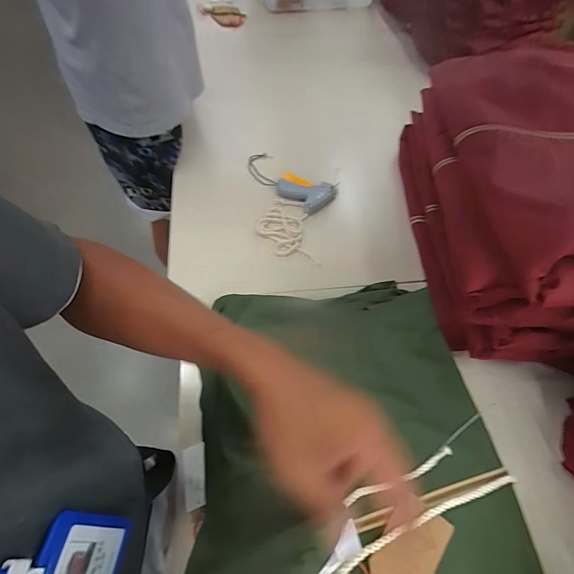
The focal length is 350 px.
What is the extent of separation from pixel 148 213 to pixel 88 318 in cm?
63.1

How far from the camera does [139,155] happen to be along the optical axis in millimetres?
740

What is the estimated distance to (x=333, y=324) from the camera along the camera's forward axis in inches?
19.45

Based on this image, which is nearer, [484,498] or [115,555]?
[115,555]

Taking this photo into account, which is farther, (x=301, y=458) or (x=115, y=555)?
(x=115, y=555)

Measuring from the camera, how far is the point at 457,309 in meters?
0.500

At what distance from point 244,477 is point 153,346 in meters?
0.174

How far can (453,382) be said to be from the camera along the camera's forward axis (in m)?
0.485

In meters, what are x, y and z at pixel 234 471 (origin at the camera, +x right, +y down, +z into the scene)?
(-0.057, 0.199, 0.381)

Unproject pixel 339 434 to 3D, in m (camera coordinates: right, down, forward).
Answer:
(0.035, 0.098, 0.233)

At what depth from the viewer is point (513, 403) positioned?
1.758 feet

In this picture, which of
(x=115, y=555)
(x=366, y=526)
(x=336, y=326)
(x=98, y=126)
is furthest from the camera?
(x=98, y=126)

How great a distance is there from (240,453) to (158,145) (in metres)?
0.619

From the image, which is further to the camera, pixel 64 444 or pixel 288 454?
pixel 64 444

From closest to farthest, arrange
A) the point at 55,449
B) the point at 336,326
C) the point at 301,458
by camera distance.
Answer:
the point at 301,458 → the point at 55,449 → the point at 336,326

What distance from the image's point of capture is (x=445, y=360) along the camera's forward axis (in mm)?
493

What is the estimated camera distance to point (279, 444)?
23.4 cm

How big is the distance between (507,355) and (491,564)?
277 millimetres

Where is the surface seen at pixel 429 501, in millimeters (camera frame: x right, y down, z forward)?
(163, 245, 402)

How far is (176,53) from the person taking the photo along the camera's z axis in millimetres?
644

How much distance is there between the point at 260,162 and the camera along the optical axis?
0.812 m

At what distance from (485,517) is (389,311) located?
26.4 centimetres

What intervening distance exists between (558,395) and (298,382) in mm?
552
